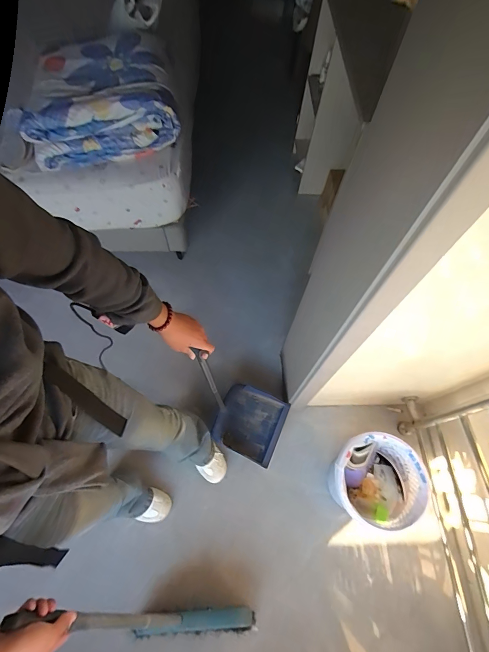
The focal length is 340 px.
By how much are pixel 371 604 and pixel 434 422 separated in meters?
1.471

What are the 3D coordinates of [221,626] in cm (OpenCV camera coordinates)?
(-6.3, 83.6, 94.7)

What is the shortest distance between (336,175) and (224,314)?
2.780 feet

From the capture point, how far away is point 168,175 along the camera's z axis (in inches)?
47.93

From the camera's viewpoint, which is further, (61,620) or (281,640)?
(281,640)

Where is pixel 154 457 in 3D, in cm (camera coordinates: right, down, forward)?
(-31.1, 45.4, 117.6)

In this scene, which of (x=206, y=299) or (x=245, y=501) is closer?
(x=245, y=501)

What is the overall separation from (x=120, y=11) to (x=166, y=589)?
78.85 inches

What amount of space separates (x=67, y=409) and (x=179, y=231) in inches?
44.09

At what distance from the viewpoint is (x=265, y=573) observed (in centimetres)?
113.6

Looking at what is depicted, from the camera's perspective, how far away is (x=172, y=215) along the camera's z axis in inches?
51.57

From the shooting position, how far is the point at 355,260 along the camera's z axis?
57.68 inches

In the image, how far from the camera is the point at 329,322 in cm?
139.2

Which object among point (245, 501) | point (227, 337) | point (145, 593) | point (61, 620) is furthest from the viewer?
point (227, 337)

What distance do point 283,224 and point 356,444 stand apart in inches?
44.96

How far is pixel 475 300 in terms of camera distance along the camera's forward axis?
94.7 centimetres

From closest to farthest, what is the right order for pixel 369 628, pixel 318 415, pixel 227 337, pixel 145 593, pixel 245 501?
1. pixel 145 593
2. pixel 245 501
3. pixel 318 415
4. pixel 227 337
5. pixel 369 628

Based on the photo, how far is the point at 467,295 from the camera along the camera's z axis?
0.960 m

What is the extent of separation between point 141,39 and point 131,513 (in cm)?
165.3

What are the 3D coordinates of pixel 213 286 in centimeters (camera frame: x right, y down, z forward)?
(-15.5, -19.5, 166.8)

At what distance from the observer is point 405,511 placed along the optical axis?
40.26 inches

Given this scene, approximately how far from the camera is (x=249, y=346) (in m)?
1.510

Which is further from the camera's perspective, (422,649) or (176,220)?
(422,649)
